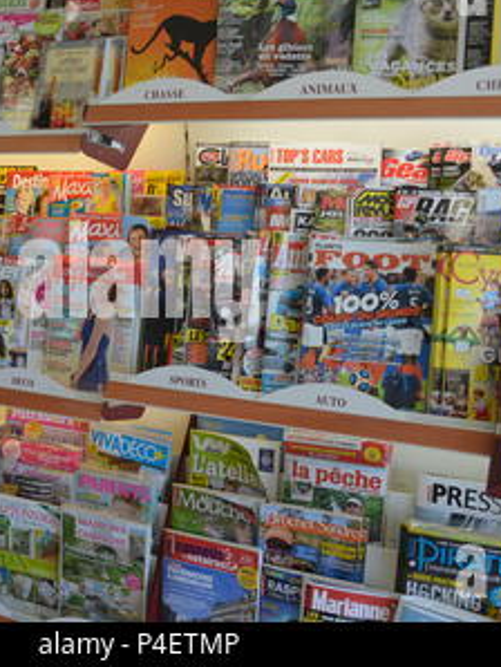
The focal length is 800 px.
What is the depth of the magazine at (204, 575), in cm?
176.0
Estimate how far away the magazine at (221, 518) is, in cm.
179.5
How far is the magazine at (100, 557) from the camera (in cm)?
183.9
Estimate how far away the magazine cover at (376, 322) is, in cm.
152.9
